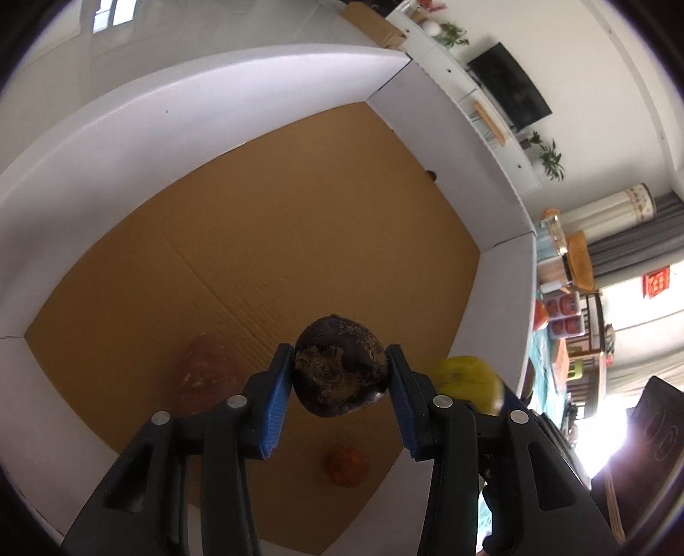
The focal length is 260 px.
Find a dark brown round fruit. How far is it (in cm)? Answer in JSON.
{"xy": [339, 370], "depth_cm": 9.2}
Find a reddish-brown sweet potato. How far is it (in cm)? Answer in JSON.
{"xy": [205, 372], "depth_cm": 11.6}
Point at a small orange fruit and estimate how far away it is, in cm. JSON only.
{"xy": [346, 466], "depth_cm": 15.0}
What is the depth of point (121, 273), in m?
0.114
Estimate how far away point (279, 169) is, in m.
0.191
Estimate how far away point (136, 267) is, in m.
0.120
